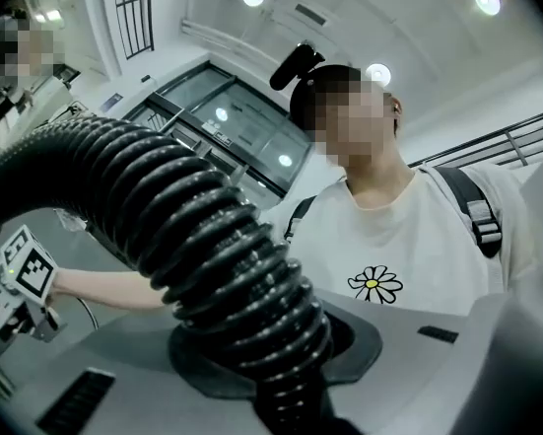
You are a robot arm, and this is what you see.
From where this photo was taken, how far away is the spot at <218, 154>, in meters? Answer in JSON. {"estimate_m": 2.537}
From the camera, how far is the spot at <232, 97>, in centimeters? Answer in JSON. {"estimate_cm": 283.3}
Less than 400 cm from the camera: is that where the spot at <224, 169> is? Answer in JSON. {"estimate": true}
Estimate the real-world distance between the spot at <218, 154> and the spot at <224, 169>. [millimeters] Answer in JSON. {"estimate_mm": 315}
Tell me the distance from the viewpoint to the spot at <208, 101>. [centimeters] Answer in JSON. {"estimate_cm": 263.3}
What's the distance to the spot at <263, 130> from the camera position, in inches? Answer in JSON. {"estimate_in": 119.3}
